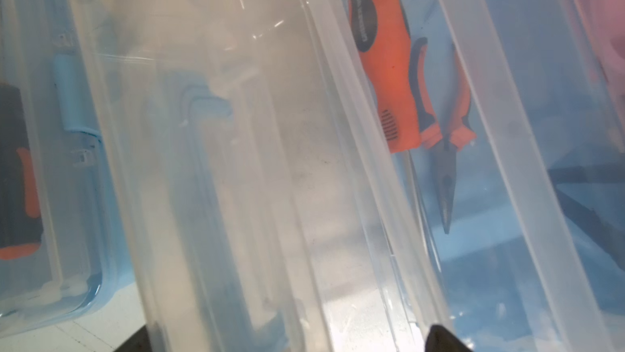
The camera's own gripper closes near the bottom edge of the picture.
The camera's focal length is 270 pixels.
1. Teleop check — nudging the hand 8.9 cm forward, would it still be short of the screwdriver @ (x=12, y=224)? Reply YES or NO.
NO.
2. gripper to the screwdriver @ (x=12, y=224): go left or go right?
Left, judging by the image.
